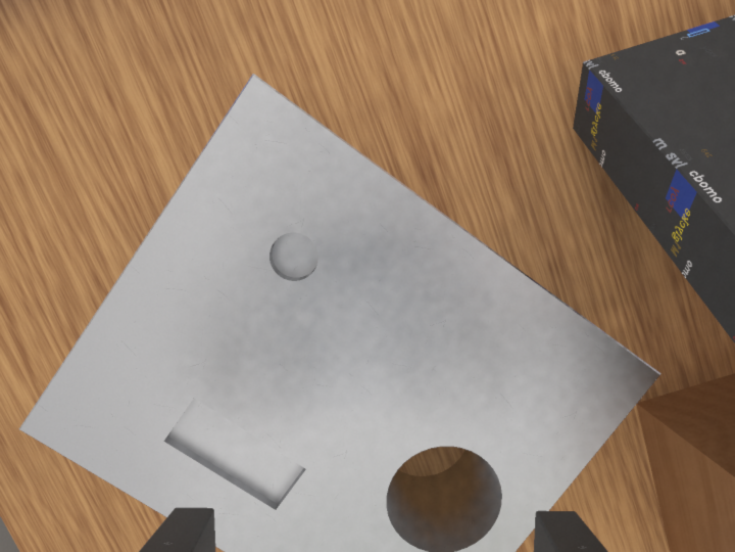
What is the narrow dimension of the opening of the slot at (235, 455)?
approximately 1.8 cm

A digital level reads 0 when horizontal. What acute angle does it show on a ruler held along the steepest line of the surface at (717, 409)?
approximately 90 degrees

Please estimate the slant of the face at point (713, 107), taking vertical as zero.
approximately 43 degrees

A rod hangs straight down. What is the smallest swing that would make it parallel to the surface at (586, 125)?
approximately 0 degrees

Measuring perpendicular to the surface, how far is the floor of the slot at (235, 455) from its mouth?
approximately 0.4 cm

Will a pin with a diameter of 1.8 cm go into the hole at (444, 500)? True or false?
true

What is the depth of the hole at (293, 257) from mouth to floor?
approximately 0.6 cm

